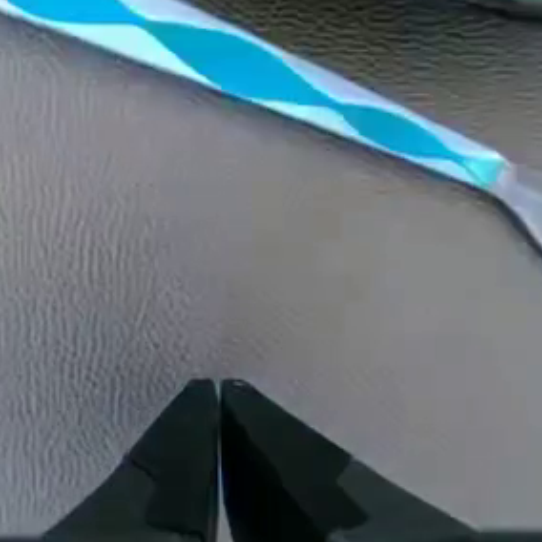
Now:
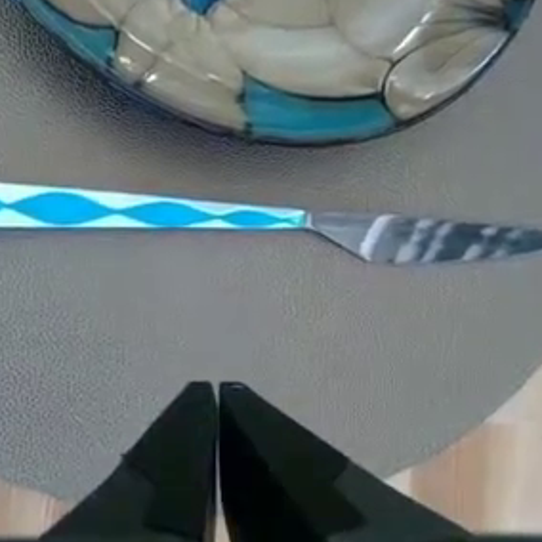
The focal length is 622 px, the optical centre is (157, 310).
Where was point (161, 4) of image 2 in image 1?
out of view
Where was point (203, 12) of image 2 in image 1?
out of view
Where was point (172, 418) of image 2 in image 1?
on the gripper
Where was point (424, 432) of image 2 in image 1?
out of view
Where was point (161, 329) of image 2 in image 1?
hidden
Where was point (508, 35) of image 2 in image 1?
out of view
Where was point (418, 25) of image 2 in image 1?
out of view
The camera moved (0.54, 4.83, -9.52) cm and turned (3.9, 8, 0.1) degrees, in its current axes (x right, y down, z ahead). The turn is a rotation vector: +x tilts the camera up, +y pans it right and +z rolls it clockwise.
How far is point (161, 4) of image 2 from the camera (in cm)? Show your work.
Match in image 1: out of view, so can't triangulate
Depth ≈ 20.6 cm
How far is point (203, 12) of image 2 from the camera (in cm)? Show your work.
Match in image 1: out of view, so can't triangulate
Depth ≈ 21.0 cm
